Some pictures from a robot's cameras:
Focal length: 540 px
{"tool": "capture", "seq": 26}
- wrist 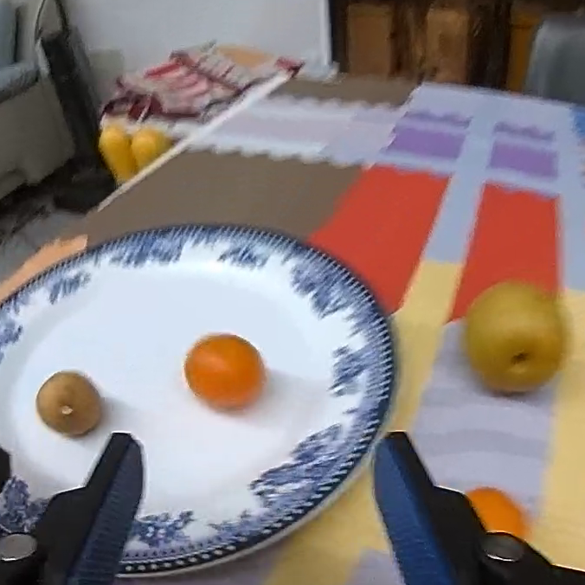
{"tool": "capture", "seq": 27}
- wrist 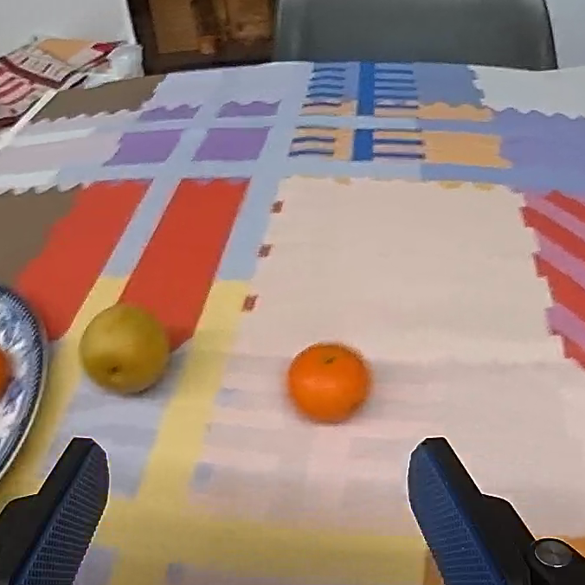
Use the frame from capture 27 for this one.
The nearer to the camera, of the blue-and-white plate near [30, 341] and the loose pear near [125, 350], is the loose pear.
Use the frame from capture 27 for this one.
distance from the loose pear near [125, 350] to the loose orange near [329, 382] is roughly 0.10 m
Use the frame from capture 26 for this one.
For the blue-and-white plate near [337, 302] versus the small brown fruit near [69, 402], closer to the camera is the small brown fruit.
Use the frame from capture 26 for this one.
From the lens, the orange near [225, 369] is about 0.21 m away.
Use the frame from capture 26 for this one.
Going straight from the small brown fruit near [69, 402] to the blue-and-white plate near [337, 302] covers 0.14 m.
